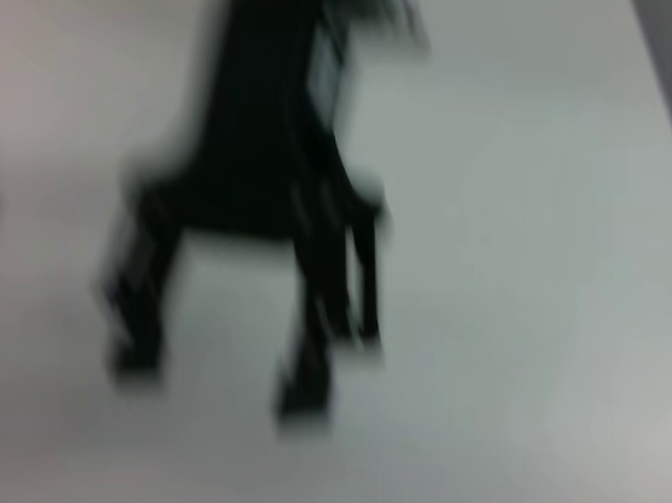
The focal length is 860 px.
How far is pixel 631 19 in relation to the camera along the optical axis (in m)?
0.53

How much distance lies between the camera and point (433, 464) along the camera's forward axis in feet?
1.12

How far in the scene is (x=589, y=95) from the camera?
0.49m

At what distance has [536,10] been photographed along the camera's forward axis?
0.54 m

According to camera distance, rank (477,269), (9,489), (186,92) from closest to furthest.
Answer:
(9,489), (477,269), (186,92)

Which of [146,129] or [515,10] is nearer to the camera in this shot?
[146,129]

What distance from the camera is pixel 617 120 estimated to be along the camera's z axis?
478 mm

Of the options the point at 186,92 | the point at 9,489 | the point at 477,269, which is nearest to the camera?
the point at 9,489

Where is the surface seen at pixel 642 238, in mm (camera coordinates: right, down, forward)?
(149, -6, 425)

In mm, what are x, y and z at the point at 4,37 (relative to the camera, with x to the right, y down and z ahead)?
(-188, -122, 493)

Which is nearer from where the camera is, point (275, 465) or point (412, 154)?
point (275, 465)

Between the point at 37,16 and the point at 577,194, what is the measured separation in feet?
1.06

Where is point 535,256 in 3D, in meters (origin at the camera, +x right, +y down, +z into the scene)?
(0.095, 0.002, 0.414)

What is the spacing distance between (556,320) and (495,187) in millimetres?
83

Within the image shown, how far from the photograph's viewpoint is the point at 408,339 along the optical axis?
1.243 feet

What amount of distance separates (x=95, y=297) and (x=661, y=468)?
0.816 feet

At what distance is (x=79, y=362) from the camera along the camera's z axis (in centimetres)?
36.2

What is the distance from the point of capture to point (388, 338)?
37.9 cm

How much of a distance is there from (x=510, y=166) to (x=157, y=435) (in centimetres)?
22.8

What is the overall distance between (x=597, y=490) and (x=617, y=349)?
0.07m

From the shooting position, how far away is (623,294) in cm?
40.2

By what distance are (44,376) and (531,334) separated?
0.690ft
